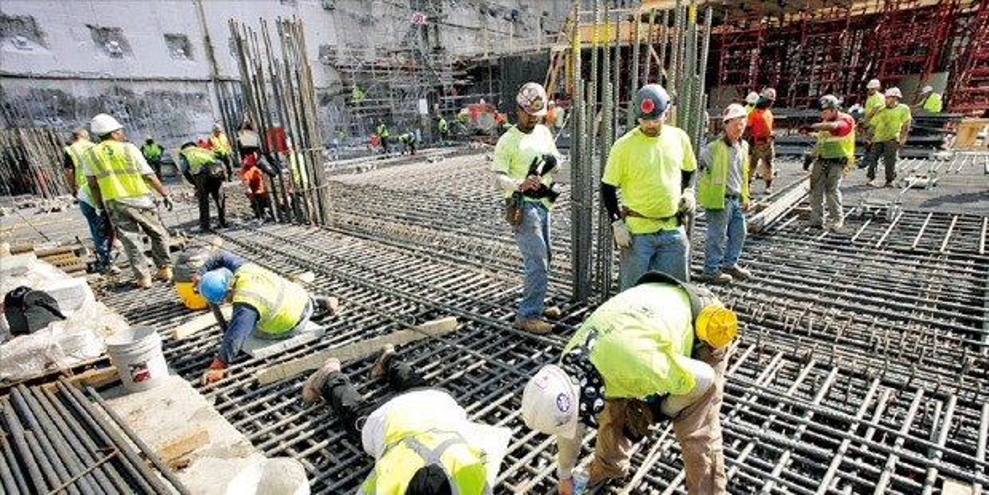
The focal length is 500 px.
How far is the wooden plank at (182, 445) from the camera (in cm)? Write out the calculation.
Opposite edges: (158, 457), (208, 432)
Actual size ≈ 30.3 cm
Apparent size = √((208 - 158)² + (457 - 432)²) = 56 px
Depth = focal length · actual size / apparent size = 500 · 30.3 / 56 = 270.5 cm
